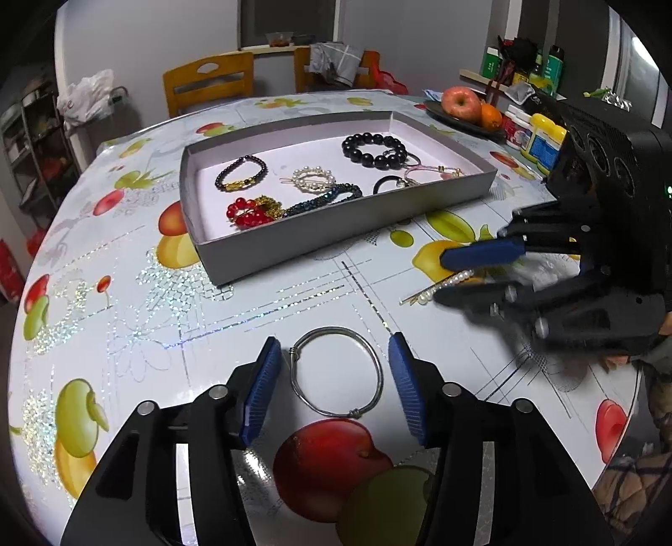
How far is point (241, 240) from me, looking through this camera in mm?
137
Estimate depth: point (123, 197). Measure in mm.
226
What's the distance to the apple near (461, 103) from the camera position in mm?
391
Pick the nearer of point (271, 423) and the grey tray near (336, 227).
point (271, 423)
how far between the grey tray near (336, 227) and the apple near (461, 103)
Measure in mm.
464
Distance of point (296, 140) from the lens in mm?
291
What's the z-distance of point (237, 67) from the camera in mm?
783
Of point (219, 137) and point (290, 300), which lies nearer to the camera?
point (290, 300)
